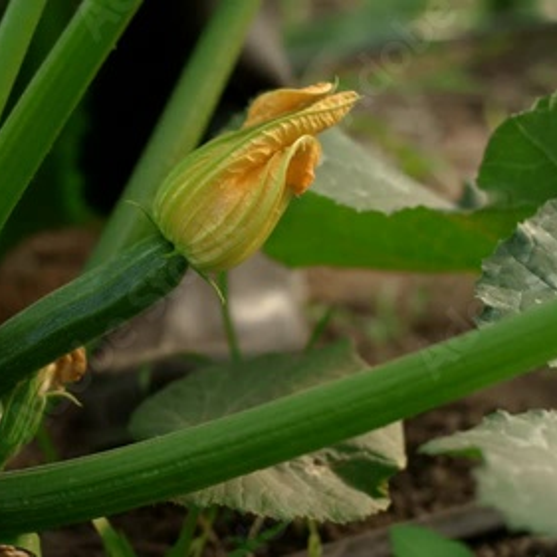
The span of the flower bud at (246, 177) from edge to edge is 1.6 inches.
Straight-line distance, the flower bud at (246, 177) to the small zucchini at (46, 335): 4.4 inches.
A ruler laid along the flower bud at (246, 177) would read about 3.6 inches.
Width-wise, the green leaf at (294, 478) comes in at 4.4 inches.
